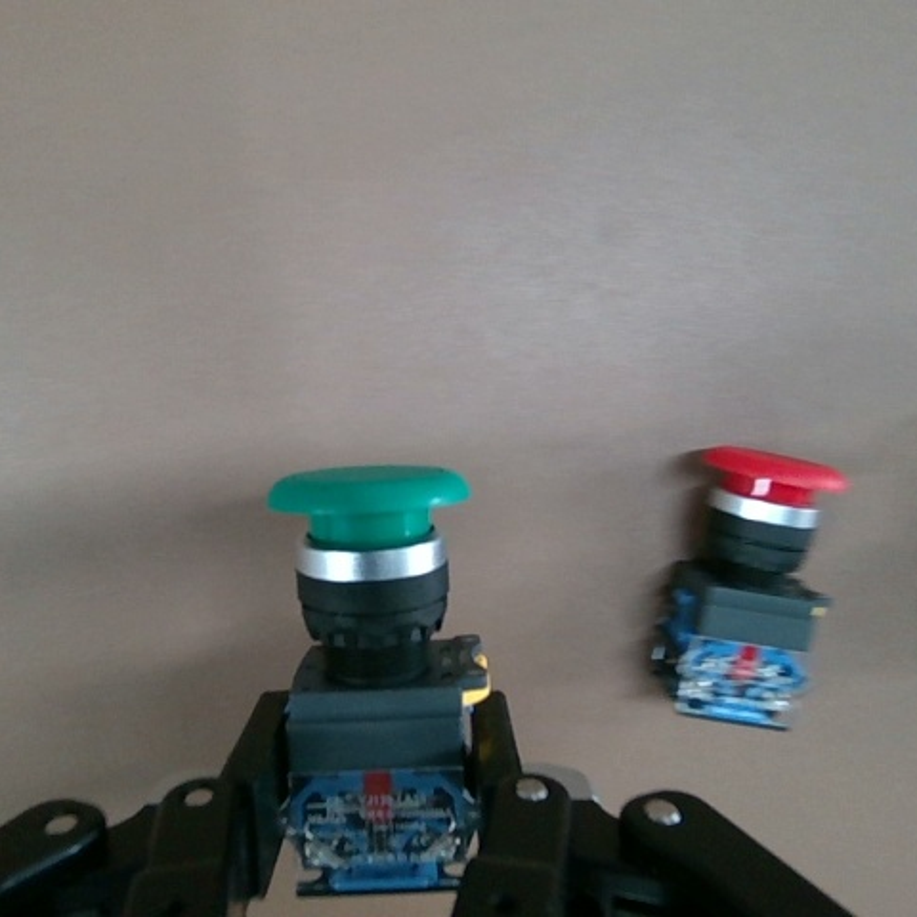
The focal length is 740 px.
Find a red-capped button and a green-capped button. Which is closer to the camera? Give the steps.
Red-capped button: at (763, 476), depth ~ 20.2 cm
Green-capped button: at (363, 507), depth ~ 13.6 cm
Compare the depths: 13.6 < 20.2
Closer: green-capped button
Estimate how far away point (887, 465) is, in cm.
22.9
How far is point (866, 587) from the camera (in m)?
0.23
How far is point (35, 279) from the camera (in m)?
0.22
